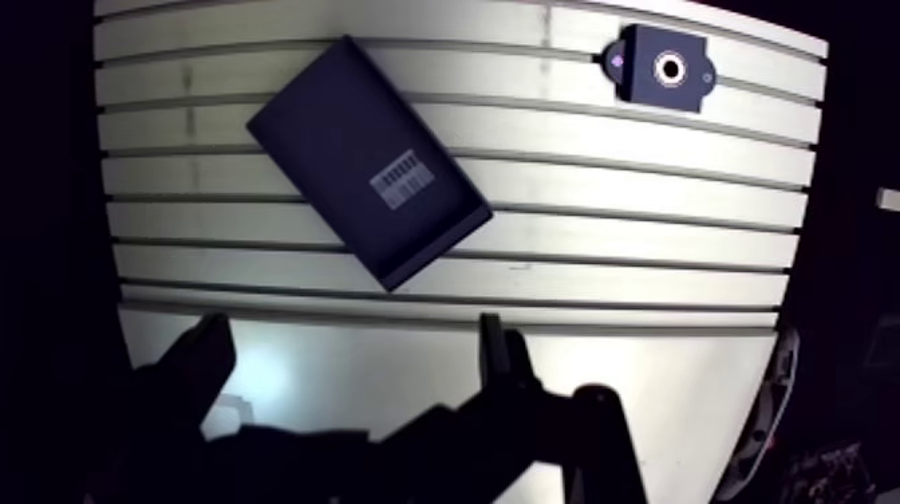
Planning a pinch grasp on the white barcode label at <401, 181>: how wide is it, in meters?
Roughly 0.048 m.
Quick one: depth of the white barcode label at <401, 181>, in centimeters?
Roughly 47.4 cm.
